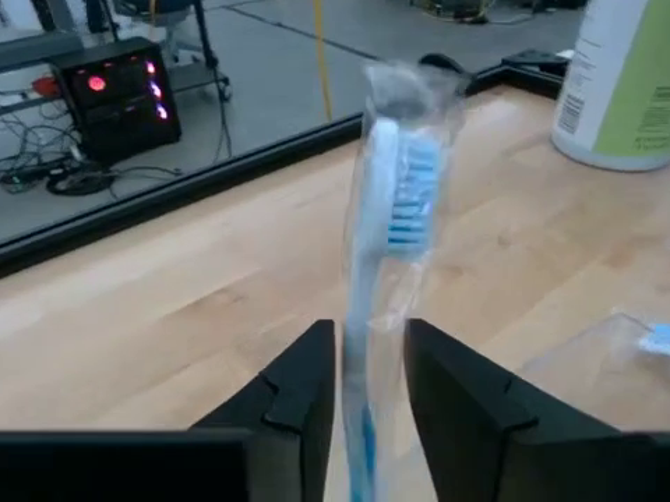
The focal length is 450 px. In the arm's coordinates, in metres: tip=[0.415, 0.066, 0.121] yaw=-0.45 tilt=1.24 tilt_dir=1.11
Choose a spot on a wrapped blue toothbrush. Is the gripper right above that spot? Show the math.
Wrapped blue toothbrush: at (380, 251)
Going straight down, the gripper lands at: (365, 350)
Gap right in the picture ≈ 0.003 m
Gap up in the picture ≈ 0.010 m
Picture right, in the arm's axes = (cos(yaw), sin(yaw)) = (cos(-0.45), sin(-0.45)) = (0.900, -0.435)
Picture up, in the arm's axes = (-sin(yaw), cos(yaw)) = (0.435, 0.900)
Move = gap right × picture right + gap up × picture up = 0.003 × (0.900, -0.435) + 0.010 × (0.435, 0.900) = (0.007, 0.008) m
Goal = tip + move = (0.415, 0.066) + (0.007, 0.008) = (0.422, 0.074) m
Distance to move = √(0.007² + 0.008²) = 0.011 m
Lined up (within 0.02 m)? 0.011 < 0.02, so yes
